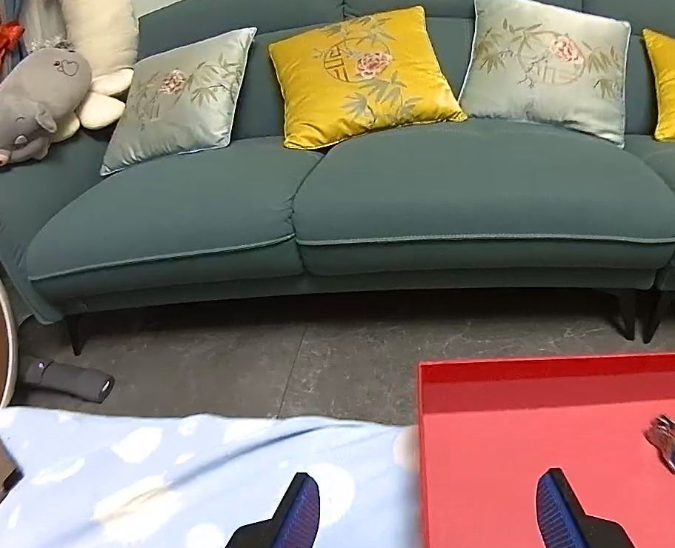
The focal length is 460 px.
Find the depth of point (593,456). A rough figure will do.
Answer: The depth is 25 cm.
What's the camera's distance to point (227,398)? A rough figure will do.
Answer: Approximately 92 cm.
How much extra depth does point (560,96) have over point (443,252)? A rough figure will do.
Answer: About 19 cm further away.
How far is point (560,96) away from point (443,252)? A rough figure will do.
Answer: ~56 cm
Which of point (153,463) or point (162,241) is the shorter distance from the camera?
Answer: Point (153,463) is nearer the lens.
